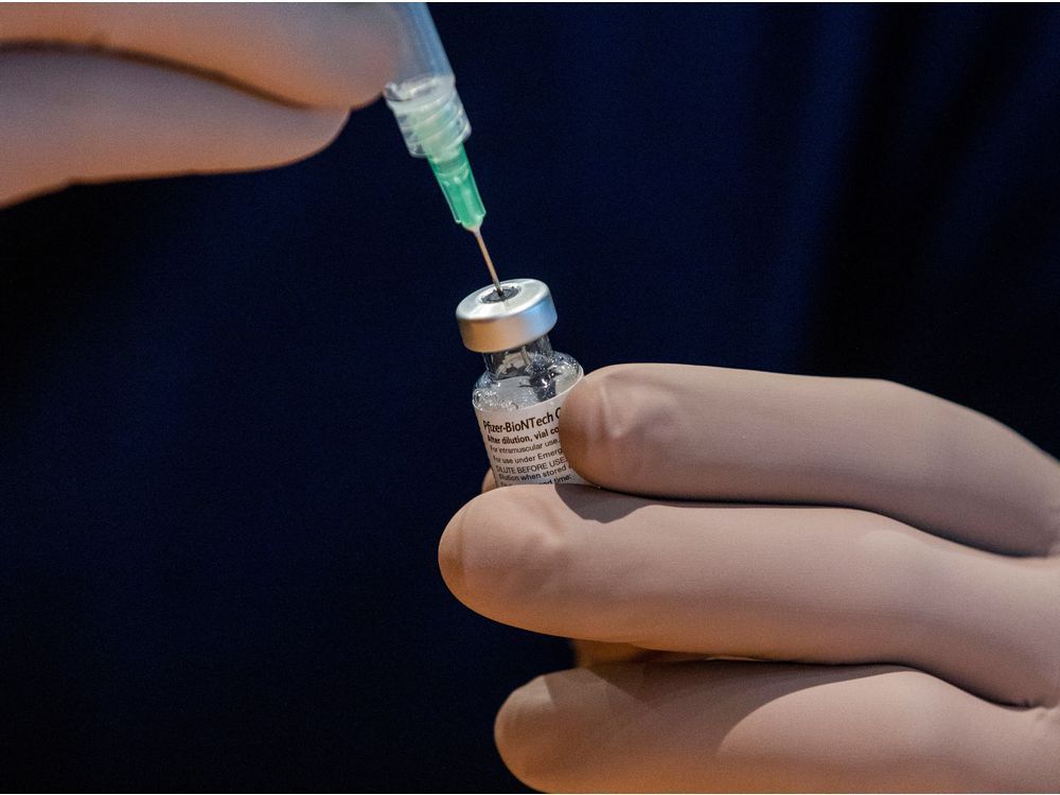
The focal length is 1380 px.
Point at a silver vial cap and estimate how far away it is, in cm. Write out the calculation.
Pixel: (506, 316)
Edges: (460, 330), (551, 301)
Size in the image = √((551 - 460)² + (330 - 301)²) = 96 px
Physical size ≈ 1.3 cm
Depth = focal length · physical size / size in the image = 1380 · 1.3 / 96 = 18.7 cm
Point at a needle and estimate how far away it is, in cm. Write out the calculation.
Pixel: (488, 261)
Edges: (475, 229), (502, 299)
Size in the image = √((502 - 475)² + (299 - 229)²) = 75 px
Physical size ≈ 1.0 cm
Depth = focal length · physical size / size in the image = 1380 · 1.0 / 75 = 18.4 cm
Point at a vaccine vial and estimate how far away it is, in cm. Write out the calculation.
Pixel: (518, 381)
Edges: (506, 281), (535, 482)
Size in the image = √((535 - 506)² + (482 - 281)²) = 203 px
Physical size ≈ 2.8 cm
Depth = focal length · physical size / size in the image = 1380 · 2.8 / 203 = 19.0 cm
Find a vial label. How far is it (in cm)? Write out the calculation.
Pixel: (527, 444)
Edges: (477, 408), (583, 482)
Size in the image = √((583 - 477)² + (482 - 408)²) = 129 px
Physical size ≈ 1.8 cm
Depth = focal length · physical size / size in the image = 1380 · 1.8 / 129 = 19.3 cm
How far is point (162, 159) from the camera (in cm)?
18.8
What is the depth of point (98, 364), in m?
0.252
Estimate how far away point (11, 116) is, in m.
0.183
